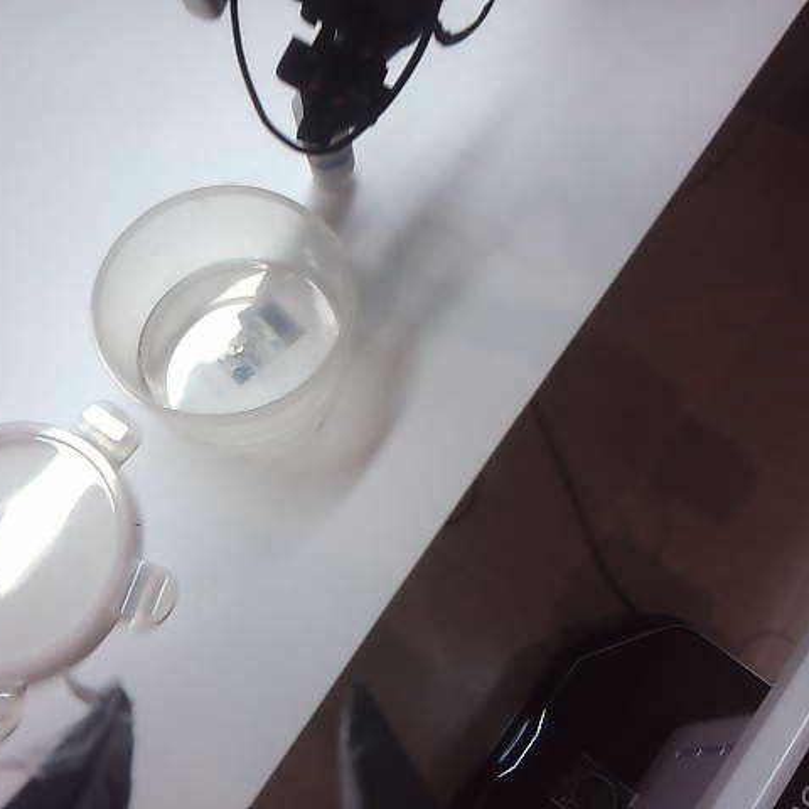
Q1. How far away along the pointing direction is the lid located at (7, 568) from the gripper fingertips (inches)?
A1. 11.7 inches

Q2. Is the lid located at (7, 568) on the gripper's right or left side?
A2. left

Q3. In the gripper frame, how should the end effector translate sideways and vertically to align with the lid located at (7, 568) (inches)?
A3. left 7.1 inches, then down 9.3 inches

